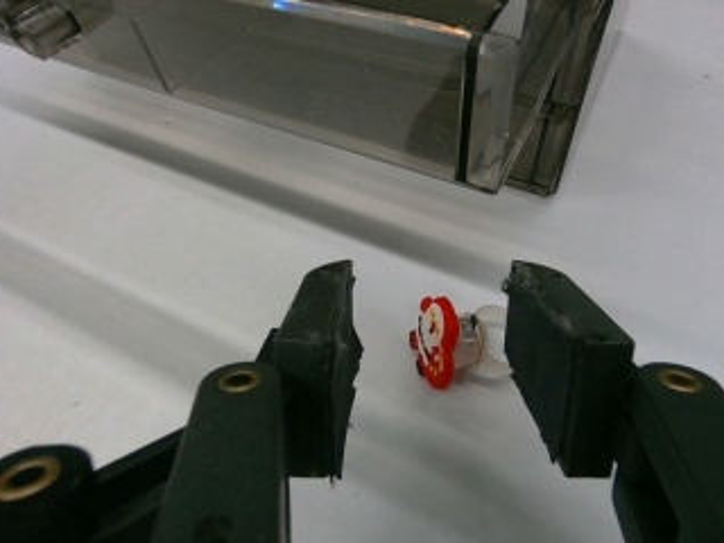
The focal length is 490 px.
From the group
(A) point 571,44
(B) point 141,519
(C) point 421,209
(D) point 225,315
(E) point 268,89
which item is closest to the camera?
(B) point 141,519

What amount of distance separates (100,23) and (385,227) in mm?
100

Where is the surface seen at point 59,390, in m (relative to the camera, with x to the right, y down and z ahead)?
(-0.087, 0.035, 0.147)

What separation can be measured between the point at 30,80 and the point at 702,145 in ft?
1.029

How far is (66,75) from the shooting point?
10.14 inches

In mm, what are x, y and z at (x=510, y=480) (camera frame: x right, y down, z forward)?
(37, 52, 119)

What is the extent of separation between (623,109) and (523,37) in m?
0.159

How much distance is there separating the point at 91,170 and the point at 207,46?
0.454 ft

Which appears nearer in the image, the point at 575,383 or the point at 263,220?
the point at 575,383

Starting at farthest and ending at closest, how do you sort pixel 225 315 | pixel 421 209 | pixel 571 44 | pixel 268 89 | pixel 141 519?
pixel 421 209 → pixel 225 315 → pixel 571 44 → pixel 268 89 → pixel 141 519

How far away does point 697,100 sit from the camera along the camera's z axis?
20.2 cm

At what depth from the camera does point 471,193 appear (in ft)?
0.592

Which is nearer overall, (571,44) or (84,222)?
(571,44)

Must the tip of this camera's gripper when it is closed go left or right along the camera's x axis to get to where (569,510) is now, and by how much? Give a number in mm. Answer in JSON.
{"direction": "right", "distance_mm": 34}

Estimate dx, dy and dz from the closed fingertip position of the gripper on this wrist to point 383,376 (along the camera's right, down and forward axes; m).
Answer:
(-0.009, 0.023, 0.028)

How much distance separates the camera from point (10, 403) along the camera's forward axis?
146 millimetres

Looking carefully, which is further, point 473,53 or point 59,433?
point 59,433

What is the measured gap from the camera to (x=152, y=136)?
219mm

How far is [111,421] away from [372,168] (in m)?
0.123

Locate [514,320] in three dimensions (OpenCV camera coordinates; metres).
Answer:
(0.028, 0.009, 0.089)

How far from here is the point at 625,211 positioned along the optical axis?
0.168 meters

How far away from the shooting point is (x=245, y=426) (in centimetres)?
6.2

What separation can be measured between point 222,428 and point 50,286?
142mm

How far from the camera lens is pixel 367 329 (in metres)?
0.150

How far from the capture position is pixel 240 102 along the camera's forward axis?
4.15 inches

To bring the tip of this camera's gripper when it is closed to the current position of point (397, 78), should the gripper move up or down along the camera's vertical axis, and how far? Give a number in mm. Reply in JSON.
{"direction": "up", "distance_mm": 38}

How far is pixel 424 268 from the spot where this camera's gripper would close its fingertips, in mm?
51
